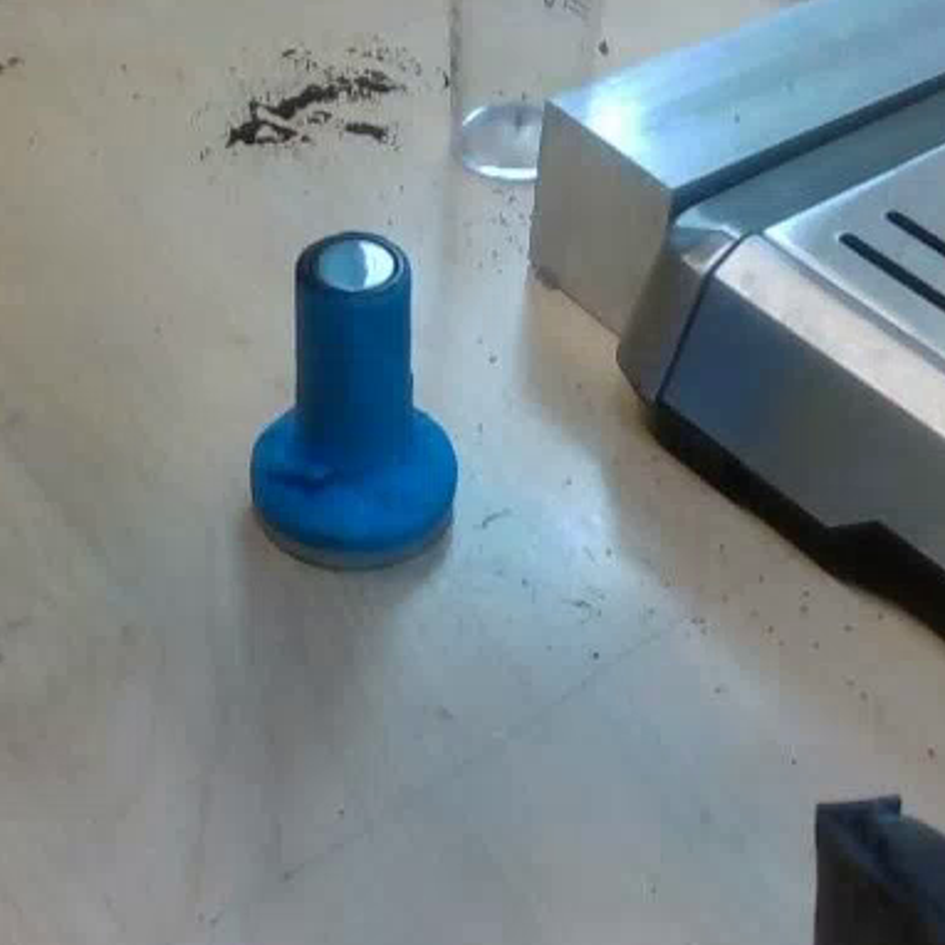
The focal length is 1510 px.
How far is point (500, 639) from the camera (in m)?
0.34
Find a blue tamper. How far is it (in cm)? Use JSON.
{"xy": [352, 401], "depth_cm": 33.5}
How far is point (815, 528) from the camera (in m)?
0.37
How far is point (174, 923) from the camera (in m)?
0.30
